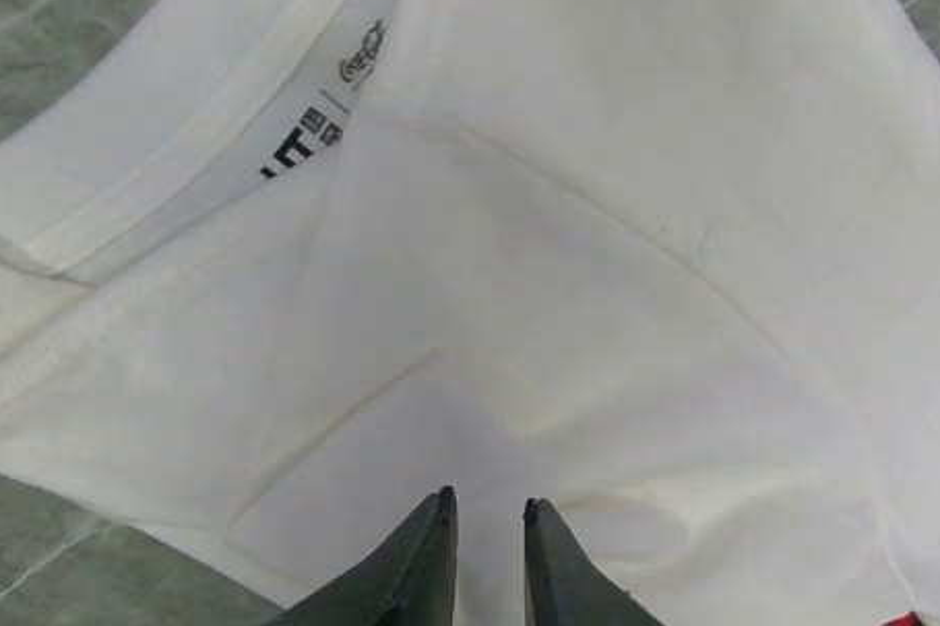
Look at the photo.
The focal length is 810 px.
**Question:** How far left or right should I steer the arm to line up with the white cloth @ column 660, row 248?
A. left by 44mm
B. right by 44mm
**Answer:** B.

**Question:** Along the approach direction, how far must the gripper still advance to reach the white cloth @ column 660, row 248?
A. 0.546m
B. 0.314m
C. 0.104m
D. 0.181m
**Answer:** C.

